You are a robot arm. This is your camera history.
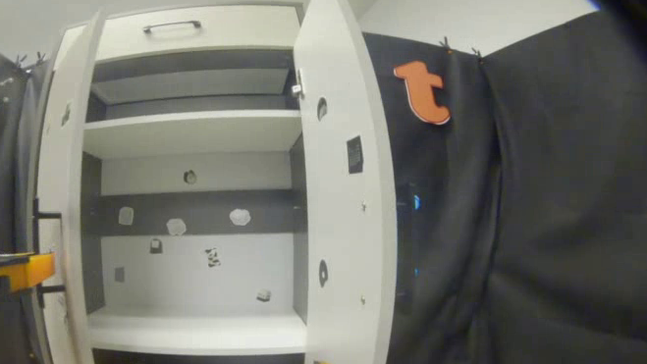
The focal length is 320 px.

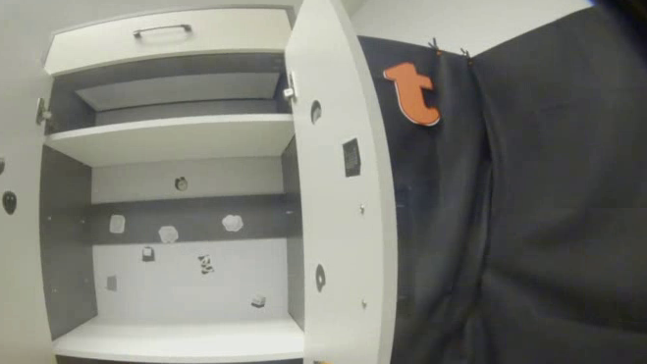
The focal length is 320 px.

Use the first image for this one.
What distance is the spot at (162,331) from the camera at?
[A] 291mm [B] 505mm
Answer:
B
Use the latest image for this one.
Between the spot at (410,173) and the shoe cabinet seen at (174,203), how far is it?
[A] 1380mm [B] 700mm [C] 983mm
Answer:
B
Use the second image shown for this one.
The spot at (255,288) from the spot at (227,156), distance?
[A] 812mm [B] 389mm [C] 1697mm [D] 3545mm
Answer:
B
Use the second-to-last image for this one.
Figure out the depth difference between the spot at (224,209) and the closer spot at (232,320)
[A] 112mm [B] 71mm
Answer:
A
